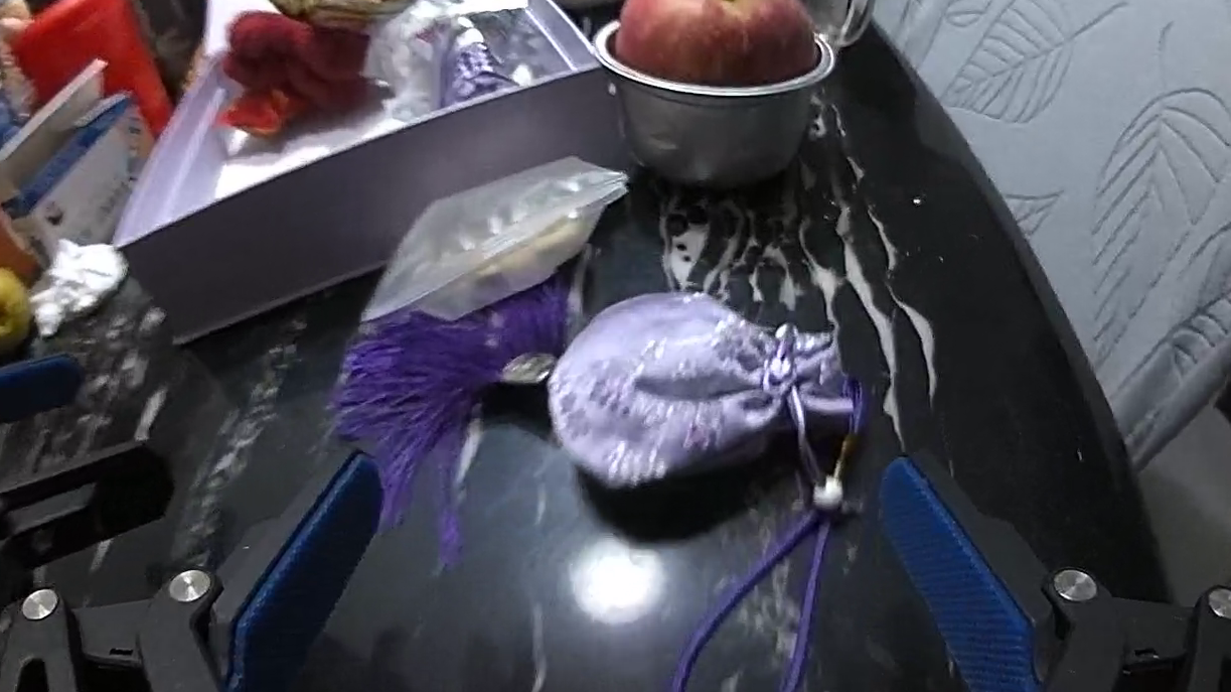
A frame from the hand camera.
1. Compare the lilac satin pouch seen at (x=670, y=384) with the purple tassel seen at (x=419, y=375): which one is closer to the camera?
The lilac satin pouch
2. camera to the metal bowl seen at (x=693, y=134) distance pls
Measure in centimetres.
22.8 centimetres
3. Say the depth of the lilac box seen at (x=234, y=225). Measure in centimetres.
20.9 centimetres
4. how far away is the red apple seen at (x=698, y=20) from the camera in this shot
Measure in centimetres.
20.5 centimetres
